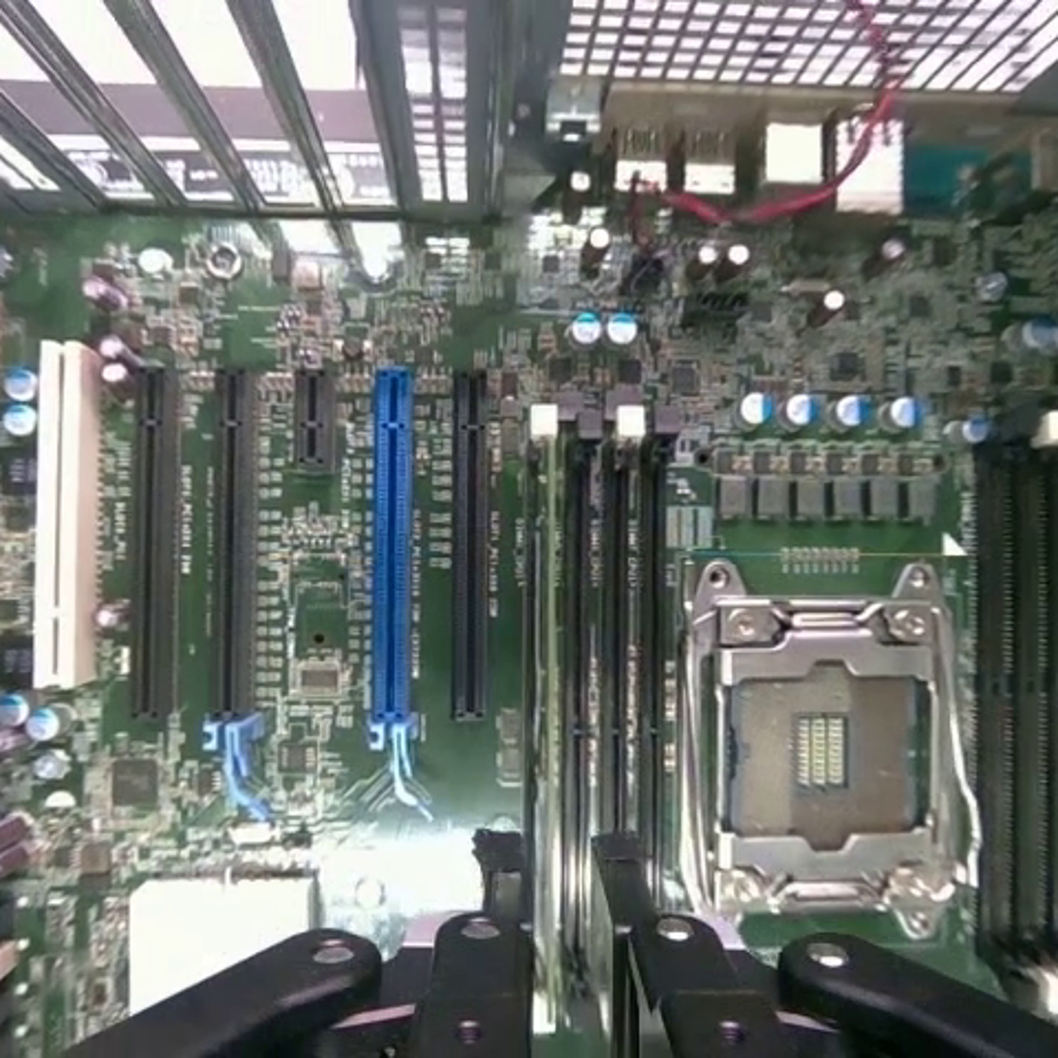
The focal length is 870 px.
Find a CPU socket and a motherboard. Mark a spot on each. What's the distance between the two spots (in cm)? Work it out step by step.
CPU socket: pixel (821, 748), depth ≈ 23.4 cm
Motherboard: pixel (543, 527), depth ≈ 23.3 cm
Difference in the image plane ≈ 9.6 cm
Depth difference = 23.4 − 23.3 = 0.1 cm
Straight-line distance = √(difference in the image plane² + depth difference²) = √(9.6² + 0.1²) = 9.6 cm
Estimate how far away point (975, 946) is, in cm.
23.8
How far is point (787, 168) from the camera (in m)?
0.211
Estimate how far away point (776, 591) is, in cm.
23.7
